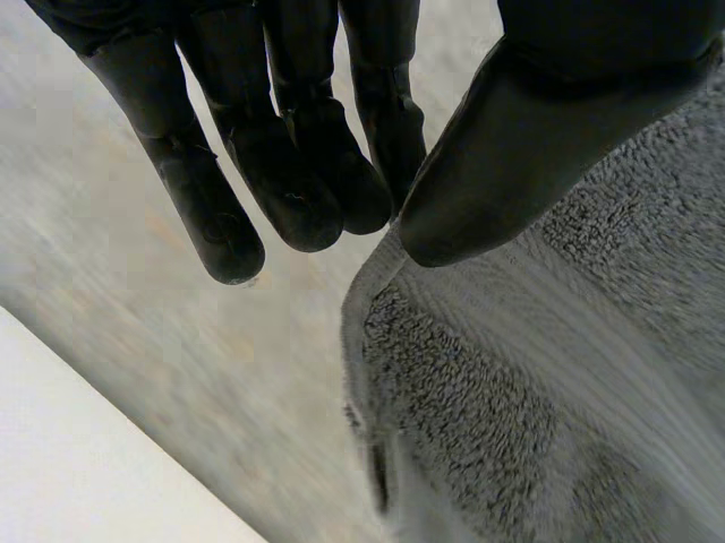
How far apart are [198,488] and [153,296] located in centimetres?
27.1

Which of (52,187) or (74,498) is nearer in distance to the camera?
(74,498)

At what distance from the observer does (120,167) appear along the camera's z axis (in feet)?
2.104

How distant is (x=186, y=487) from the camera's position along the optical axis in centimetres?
59.4

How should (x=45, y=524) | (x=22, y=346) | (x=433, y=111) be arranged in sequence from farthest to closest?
1. (x=433, y=111)
2. (x=22, y=346)
3. (x=45, y=524)

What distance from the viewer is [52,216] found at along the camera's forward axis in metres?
0.626

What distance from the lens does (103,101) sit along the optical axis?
25.41 inches

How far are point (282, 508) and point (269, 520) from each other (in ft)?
0.080

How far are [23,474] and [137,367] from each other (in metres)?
0.170

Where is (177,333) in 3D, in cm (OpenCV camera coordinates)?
(-26.3, 8.2, 62.7)

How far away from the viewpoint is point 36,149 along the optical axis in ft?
2.073

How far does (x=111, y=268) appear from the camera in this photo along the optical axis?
2.060 ft

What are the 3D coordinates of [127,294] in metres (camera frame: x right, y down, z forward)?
(-0.334, 0.028, 0.626)

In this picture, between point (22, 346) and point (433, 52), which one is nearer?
point (22, 346)

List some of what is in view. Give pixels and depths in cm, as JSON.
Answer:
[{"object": "grey wall", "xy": [136, 316], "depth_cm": 62.4}]

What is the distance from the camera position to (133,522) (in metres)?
0.528

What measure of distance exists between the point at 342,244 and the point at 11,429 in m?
0.463

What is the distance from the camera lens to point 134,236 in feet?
2.082
